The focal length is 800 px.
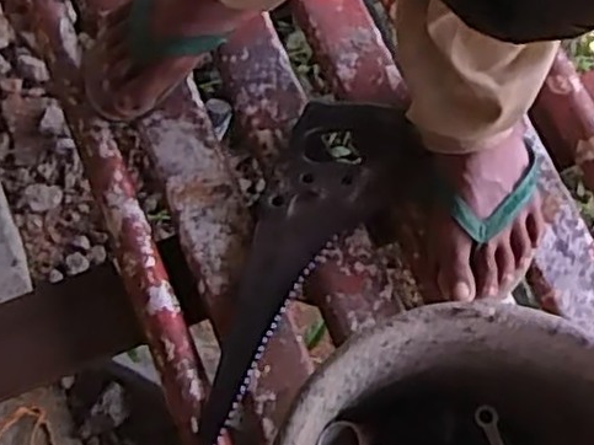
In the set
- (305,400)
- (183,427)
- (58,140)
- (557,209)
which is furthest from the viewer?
(58,140)

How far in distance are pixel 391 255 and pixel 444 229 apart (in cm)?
6.0

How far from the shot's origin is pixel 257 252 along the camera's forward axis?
2.470 ft

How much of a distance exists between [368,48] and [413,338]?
398mm

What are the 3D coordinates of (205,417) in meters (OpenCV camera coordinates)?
(-0.082, 0.177, 0.717)

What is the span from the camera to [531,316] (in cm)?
54.9

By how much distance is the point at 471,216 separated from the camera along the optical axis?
74.3 centimetres

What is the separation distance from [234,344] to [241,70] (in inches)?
11.42

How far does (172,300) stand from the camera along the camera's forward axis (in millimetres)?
765

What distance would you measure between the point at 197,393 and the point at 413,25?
1.260 ft

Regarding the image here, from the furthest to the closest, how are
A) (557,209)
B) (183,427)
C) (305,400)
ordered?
1. (557,209)
2. (183,427)
3. (305,400)

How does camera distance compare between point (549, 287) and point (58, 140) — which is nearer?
point (549, 287)

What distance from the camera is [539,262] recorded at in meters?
0.78

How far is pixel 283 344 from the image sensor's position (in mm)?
740

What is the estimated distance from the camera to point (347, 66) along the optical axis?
2.773 ft

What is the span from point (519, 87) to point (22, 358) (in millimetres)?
527

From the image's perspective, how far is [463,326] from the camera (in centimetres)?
55.4

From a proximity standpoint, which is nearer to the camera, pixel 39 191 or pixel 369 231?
pixel 369 231

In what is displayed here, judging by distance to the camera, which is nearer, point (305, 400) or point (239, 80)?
point (305, 400)

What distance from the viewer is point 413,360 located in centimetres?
59.5

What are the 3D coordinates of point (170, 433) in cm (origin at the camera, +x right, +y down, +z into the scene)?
(-27.0, 44.9, 168.2)

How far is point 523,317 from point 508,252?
21.2cm

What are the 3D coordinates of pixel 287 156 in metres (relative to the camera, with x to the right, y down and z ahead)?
(-0.010, -0.064, 0.788)
